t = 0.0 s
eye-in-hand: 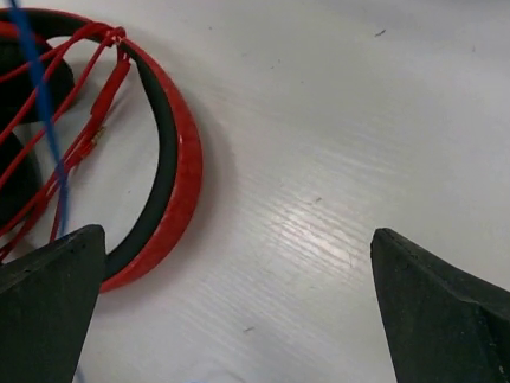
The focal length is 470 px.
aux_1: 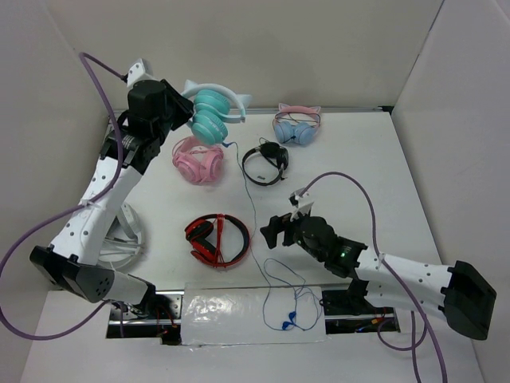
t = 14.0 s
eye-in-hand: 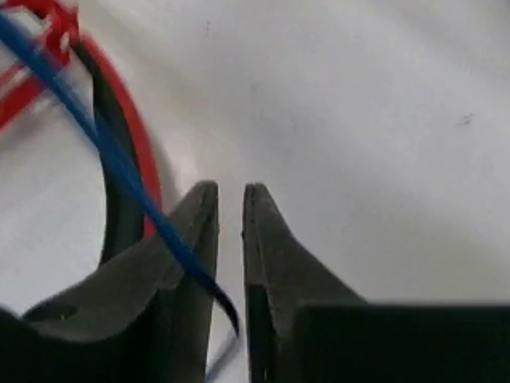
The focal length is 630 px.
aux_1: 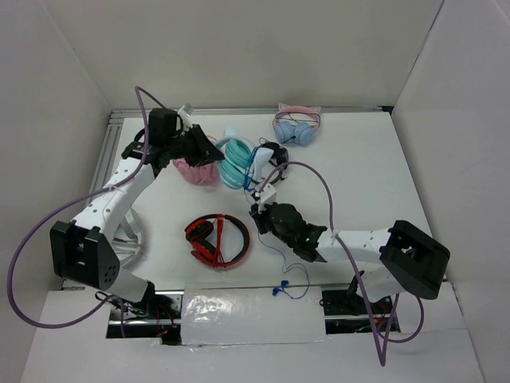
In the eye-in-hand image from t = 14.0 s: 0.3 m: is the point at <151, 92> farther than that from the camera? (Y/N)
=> N.
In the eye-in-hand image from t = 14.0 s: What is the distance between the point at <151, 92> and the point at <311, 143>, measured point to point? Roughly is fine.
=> 0.07 m.
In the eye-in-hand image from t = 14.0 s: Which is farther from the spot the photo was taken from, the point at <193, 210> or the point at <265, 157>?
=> The point at <265, 157>.
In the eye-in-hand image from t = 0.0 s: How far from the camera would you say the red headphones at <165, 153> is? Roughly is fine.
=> 0.25 m.
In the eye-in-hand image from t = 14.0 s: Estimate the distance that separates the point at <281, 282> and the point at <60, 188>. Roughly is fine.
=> 0.17 m.
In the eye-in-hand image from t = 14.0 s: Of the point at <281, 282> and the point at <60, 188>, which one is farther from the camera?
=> The point at <60, 188>.
